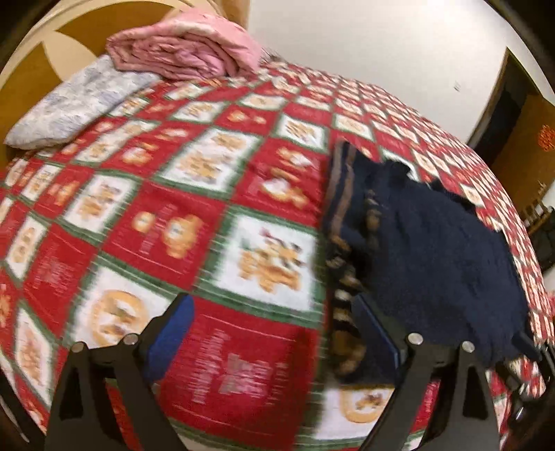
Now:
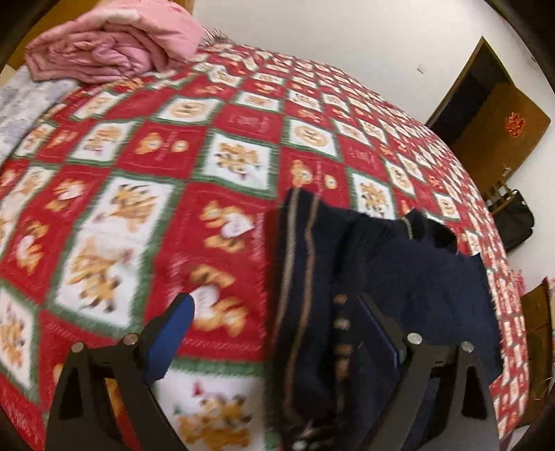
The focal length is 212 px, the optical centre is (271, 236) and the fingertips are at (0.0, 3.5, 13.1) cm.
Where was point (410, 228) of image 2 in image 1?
[429, 187]
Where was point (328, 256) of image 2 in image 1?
[362, 177]
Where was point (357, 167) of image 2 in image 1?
[387, 147]
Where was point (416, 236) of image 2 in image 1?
[434, 189]
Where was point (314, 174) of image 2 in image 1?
[353, 144]
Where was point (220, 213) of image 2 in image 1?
[289, 153]
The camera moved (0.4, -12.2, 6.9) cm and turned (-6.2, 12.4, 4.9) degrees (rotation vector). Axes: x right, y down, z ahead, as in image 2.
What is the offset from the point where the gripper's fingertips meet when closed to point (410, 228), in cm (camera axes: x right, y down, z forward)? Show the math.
In image 1: (429, 187)
Lens distortion: too large to triangulate
Depth by eye: about 24.6 cm
Right of the camera: about 19.0 cm
Down from the camera: about -1.1 cm
From the fingertips = (right, down, depth) - fingertips = (19.0, -1.1, 24.6) - (0.0, 3.5, 13.1) = (19.0, -4.6, 11.5) cm
Would closing now pinch that exact spot? no
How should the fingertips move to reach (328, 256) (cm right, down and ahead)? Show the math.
In image 1: (362, 177)
Lens distortion: too large to triangulate
Depth by eye: about 17.1 cm
Right of the camera = (x - centre x) * depth / focal length = (328 - 271) * 17.1 / 212 = 4.6 cm
Down from the camera = (y - centre y) * depth / focal length = (256 - 236) * 17.1 / 212 = 1.6 cm
From the fingertips = (right, down, depth) - fingertips = (4.6, 1.6, 17.1) - (0.0, 3.5, 13.1) = (4.6, -1.9, 4.0) cm
Would closing now pinch that exact spot? no
